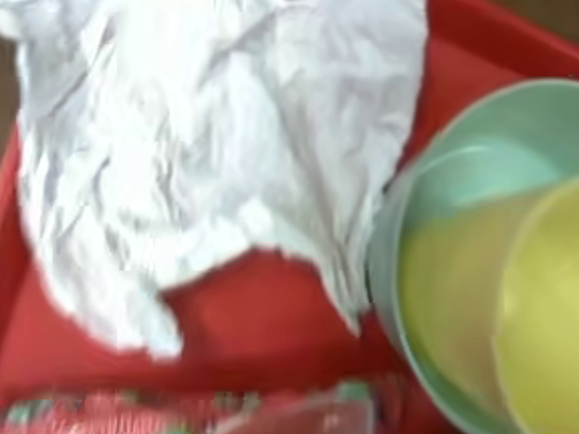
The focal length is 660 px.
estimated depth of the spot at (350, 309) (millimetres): 229
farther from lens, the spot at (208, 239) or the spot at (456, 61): spot at (456, 61)
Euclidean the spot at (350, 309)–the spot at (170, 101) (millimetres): 93
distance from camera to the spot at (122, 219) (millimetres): 205
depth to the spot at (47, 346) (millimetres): 211
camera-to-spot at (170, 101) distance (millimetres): 209
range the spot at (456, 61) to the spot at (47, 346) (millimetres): 178
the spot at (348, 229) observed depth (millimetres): 225
